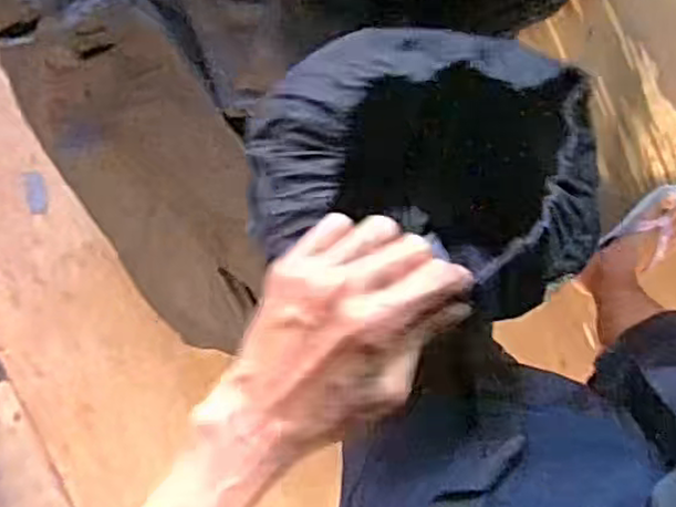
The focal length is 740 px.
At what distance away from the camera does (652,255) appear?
49.92 inches

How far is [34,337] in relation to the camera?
1.59 metres

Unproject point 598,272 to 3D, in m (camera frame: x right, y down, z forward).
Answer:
(0.442, 0.033, 1.222)

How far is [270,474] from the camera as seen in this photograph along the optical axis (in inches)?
15.28

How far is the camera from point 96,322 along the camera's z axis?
5.144ft

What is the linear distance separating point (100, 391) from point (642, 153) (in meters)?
1.16

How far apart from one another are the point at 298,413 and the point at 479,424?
182 mm

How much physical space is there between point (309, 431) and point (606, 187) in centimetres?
106.3

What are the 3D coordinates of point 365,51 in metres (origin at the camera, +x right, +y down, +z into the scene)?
(0.018, -0.130, 0.465)

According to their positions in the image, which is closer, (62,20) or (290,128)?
(290,128)

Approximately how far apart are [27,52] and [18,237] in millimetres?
790

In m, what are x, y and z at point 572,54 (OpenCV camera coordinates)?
(0.418, -0.353, 1.249)

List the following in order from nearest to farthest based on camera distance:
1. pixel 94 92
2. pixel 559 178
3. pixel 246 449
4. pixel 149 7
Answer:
1. pixel 246 449
2. pixel 559 178
3. pixel 149 7
4. pixel 94 92

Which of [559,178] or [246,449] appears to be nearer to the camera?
[246,449]

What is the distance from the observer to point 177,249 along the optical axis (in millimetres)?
1041

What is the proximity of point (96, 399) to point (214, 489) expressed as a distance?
4.254ft

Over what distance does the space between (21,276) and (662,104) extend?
1.27m

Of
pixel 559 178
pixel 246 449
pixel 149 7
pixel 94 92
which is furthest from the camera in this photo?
pixel 94 92

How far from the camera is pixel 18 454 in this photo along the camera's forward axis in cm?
163.5

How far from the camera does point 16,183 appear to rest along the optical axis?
58.70 inches

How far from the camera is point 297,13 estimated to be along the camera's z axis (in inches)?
29.17

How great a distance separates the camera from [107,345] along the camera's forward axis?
158.1 cm

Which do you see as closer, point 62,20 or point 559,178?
point 559,178
